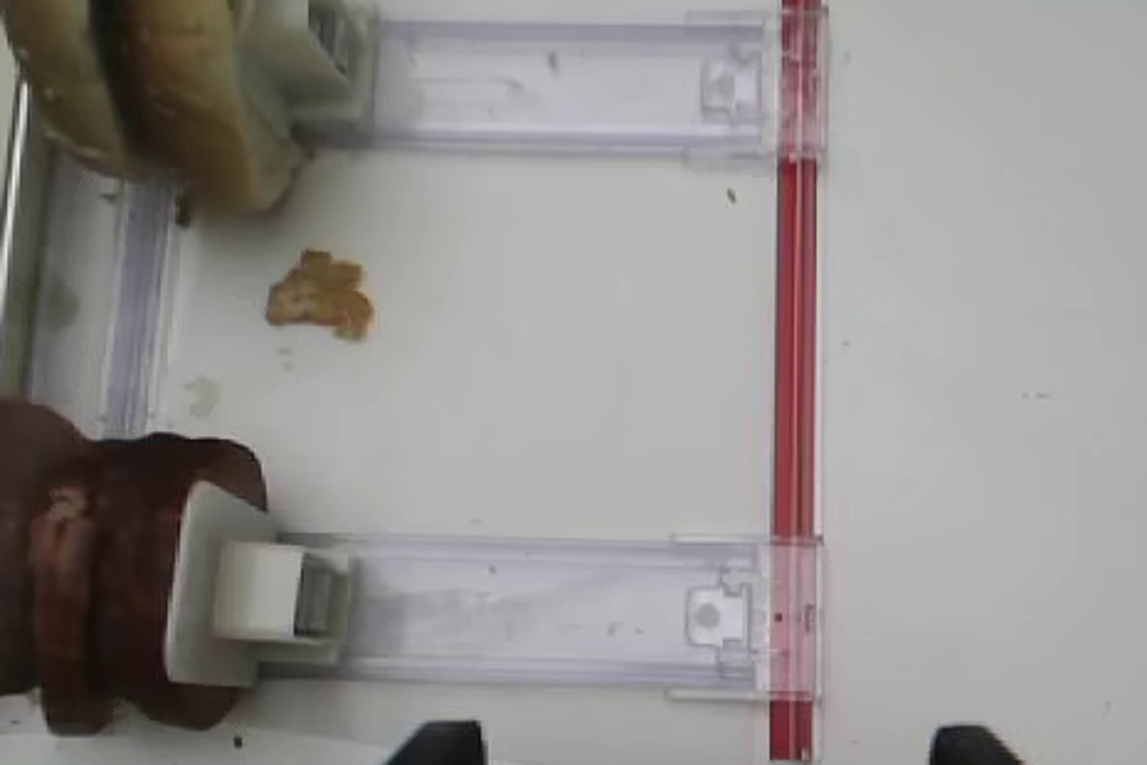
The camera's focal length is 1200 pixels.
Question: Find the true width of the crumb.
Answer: roughly 2.4 cm

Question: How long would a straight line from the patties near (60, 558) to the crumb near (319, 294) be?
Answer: roughly 9.7 cm

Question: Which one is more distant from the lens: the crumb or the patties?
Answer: the crumb

